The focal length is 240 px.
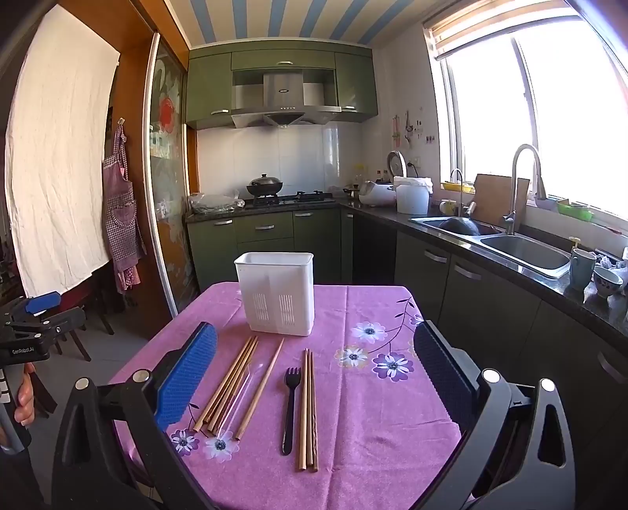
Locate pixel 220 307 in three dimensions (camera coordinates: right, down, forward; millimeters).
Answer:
(-237, 125, 586)

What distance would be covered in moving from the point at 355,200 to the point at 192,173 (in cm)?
152.8

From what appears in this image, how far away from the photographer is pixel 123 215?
1.07 metres

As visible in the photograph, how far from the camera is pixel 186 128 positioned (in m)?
1.70

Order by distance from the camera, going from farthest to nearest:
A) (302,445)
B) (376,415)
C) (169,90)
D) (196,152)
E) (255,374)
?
1. (196,152)
2. (169,90)
3. (255,374)
4. (376,415)
5. (302,445)

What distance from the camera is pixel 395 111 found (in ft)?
5.79

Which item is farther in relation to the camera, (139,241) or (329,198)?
(329,198)

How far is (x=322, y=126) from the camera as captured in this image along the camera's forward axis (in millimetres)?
2248

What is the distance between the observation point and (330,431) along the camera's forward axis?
259mm

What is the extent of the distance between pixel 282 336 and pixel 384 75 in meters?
2.37

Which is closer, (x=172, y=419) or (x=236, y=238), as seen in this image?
(x=172, y=419)

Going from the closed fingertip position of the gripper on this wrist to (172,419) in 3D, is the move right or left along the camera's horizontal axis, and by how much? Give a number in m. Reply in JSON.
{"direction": "left", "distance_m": 0.053}

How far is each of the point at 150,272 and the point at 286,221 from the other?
1.10 meters

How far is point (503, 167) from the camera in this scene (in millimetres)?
1010

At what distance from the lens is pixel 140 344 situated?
1.41m

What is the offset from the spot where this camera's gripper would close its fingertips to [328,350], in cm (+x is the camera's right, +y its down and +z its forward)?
(3.0, 13.2, 29.5)

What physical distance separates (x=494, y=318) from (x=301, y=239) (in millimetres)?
1610

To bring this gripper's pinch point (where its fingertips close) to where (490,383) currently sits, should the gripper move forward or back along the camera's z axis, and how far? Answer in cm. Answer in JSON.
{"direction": "back", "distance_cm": 7.3}

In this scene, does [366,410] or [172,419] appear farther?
[366,410]

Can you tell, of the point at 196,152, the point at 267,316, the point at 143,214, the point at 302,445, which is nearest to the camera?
the point at 302,445

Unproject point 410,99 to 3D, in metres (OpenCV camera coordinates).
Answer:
(0.798, -1.297, 1.527)

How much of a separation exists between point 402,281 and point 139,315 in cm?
218.5

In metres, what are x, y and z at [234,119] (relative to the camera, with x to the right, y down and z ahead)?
(-0.659, -1.196, 1.749)

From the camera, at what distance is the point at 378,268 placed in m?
1.42

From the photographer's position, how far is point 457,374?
6.9cm

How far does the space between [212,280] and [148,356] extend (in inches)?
65.22

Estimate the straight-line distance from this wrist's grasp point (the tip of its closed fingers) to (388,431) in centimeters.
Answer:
24.7
